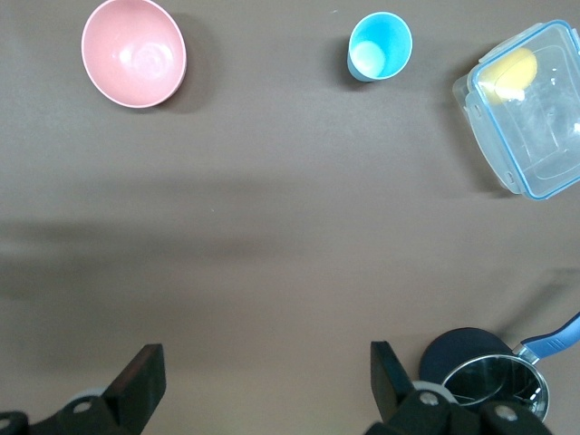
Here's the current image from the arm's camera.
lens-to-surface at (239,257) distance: 0.562 m.
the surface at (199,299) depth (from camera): 0.577 m.
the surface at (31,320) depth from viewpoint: 0.586 m.
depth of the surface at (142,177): 0.535 m.
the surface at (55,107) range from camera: 0.514 m.
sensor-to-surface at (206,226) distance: 0.551 m.
